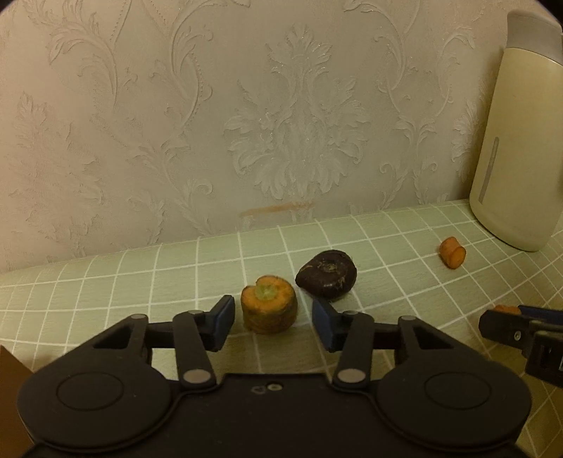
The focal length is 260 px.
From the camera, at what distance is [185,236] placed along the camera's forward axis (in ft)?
0.850

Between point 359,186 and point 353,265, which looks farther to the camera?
point 359,186

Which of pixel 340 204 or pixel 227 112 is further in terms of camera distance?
pixel 340 204

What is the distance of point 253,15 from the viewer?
0.154 meters

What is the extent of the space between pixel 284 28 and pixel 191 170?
15.1cm

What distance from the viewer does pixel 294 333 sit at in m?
0.159

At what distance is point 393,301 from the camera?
17.3cm

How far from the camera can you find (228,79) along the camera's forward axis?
185 millimetres

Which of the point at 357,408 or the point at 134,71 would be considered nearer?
the point at 357,408

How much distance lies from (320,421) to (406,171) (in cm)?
28.4

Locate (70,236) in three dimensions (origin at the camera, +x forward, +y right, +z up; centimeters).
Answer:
(22.6, -22.9, 0.1)

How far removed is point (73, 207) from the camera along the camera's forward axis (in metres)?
0.210

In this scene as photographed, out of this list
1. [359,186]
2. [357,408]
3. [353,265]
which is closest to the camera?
[357,408]

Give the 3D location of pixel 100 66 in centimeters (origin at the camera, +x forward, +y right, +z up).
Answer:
(14.7, -14.8, 14.4)

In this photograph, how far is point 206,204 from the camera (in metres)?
0.246

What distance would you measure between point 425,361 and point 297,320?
0.112 metres

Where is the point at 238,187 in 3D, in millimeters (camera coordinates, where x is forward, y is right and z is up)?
(244, -36, 47)

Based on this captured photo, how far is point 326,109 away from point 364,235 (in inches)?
4.78

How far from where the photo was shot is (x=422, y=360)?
6.2 centimetres

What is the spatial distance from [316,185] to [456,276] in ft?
0.526

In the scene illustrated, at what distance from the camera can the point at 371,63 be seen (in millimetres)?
193

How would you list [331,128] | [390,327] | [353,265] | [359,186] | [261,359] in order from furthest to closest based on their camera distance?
[359,186]
[331,128]
[353,265]
[261,359]
[390,327]

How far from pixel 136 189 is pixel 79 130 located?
0.274 feet
